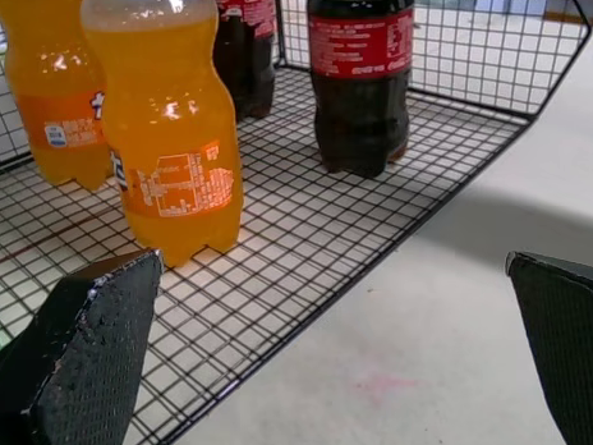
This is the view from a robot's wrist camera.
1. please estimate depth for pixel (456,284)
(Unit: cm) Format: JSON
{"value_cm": 23.8}
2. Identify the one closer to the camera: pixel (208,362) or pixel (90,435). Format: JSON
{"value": "pixel (90,435)"}
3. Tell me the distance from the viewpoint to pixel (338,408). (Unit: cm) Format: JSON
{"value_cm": 18.6}
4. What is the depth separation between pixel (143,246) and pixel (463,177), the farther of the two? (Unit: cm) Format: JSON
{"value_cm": 6.9}
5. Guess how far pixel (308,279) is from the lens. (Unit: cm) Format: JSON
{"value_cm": 24.4}
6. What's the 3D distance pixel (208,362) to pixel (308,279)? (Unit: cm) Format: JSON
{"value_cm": 6.5}
